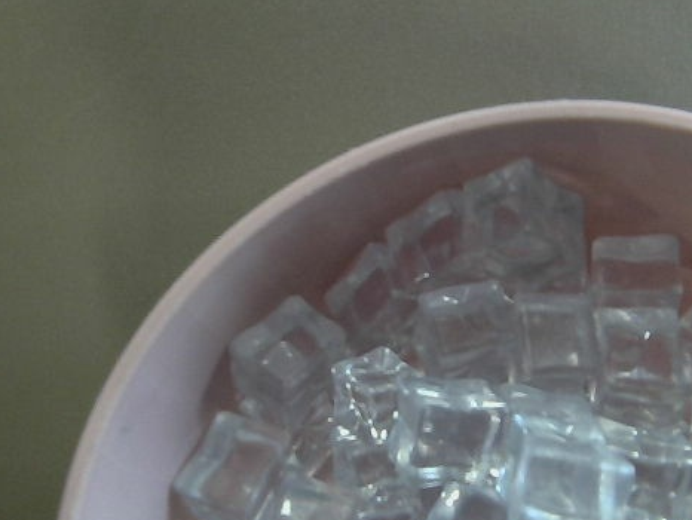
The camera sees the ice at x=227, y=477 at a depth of 7 inches.
